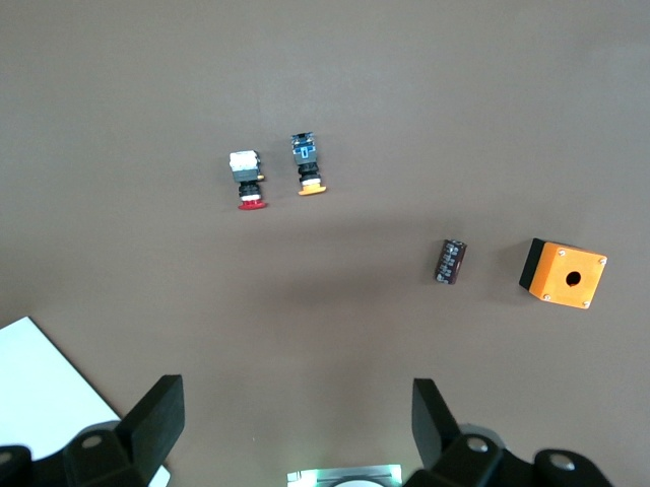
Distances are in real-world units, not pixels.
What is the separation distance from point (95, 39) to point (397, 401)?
27.11 inches

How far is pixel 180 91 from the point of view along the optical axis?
528mm

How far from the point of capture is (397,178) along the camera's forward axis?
559 millimetres

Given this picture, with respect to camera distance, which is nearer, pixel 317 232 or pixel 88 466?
pixel 88 466

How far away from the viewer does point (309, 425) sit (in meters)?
0.65

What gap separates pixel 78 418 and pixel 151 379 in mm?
107

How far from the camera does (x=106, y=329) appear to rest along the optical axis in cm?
60.9

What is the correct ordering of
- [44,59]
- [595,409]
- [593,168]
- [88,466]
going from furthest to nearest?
1. [595,409]
2. [593,168]
3. [44,59]
4. [88,466]

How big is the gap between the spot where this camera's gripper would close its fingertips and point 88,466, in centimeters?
8.2

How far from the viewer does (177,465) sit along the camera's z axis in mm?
669

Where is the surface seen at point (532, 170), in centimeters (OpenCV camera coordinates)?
(29.3, -10.6, 55.8)

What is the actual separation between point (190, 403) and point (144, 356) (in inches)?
4.23

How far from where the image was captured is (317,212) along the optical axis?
56.9 centimetres

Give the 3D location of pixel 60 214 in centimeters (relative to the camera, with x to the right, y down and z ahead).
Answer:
(-38.8, -4.4, 56.6)

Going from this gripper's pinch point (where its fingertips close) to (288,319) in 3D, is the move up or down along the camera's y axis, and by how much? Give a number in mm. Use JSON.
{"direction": "down", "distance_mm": 55}

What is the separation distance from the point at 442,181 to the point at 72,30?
1.752 feet

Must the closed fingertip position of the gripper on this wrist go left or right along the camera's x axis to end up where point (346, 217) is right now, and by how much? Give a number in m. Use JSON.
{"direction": "right", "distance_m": 0.039}

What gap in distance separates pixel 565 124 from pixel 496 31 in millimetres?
160

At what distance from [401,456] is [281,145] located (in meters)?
0.55

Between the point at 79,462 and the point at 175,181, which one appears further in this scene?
the point at 175,181

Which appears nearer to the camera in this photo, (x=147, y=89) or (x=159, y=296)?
(x=147, y=89)

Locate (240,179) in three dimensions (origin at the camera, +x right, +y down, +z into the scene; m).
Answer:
(-0.117, -0.089, 0.528)

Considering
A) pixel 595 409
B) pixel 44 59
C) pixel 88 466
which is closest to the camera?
pixel 88 466

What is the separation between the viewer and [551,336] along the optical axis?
621mm

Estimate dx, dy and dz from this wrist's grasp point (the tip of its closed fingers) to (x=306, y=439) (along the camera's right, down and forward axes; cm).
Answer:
(-2.5, 27.0, 49.7)

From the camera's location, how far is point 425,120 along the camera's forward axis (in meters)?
0.54

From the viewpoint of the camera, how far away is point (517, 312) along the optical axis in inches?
24.02
